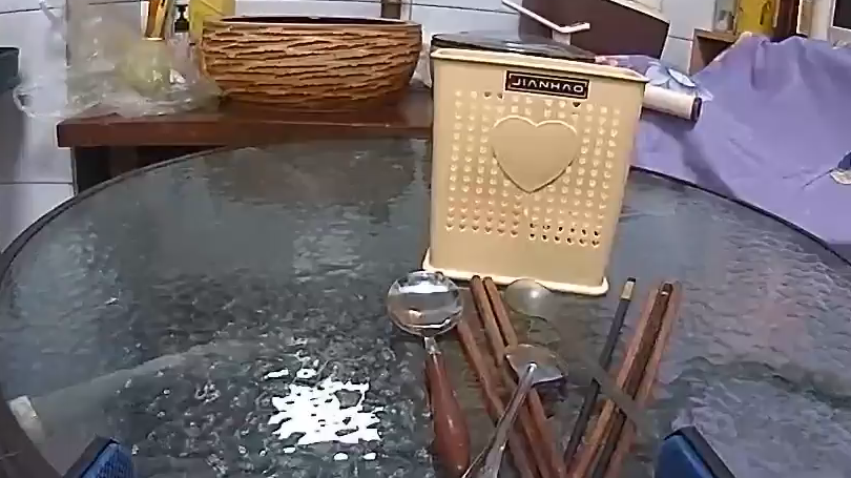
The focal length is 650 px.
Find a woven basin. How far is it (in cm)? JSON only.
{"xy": [312, 58], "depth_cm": 93.6}
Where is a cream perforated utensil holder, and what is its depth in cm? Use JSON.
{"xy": [533, 171], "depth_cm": 41.6}
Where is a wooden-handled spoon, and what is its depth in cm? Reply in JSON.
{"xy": [430, 326], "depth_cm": 37.5}
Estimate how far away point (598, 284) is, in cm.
44.4
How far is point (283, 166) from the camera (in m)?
0.717
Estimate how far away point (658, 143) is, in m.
0.950
